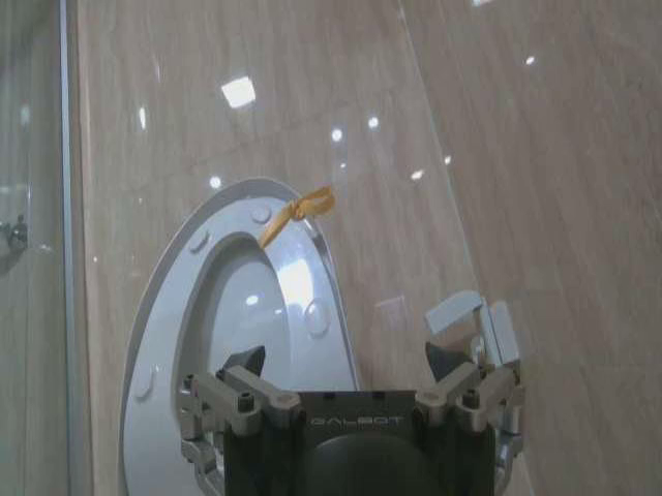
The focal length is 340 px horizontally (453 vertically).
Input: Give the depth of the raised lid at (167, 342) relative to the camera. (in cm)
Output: 57.4 centimetres
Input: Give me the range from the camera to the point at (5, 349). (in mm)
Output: 835 millimetres
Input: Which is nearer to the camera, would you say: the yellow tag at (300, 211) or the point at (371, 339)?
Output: the yellow tag at (300, 211)
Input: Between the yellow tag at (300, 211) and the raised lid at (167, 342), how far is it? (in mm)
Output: 286 millimetres
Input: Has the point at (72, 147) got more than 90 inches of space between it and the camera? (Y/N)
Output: N
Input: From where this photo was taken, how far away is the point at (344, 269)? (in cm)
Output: 86.0 centimetres
